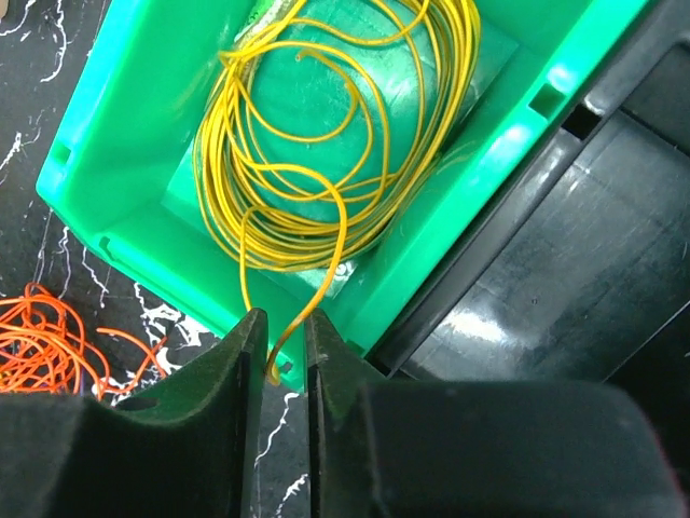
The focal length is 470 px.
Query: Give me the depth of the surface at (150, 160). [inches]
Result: about 7.4 inches
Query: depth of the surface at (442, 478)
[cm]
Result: about 3.0 centimetres
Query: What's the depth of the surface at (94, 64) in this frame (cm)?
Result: about 13.3 centimetres
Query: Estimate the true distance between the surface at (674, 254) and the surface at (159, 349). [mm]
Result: about 248 millimetres
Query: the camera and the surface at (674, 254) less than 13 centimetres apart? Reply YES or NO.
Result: NO
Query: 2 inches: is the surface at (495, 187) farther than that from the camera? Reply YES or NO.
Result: YES
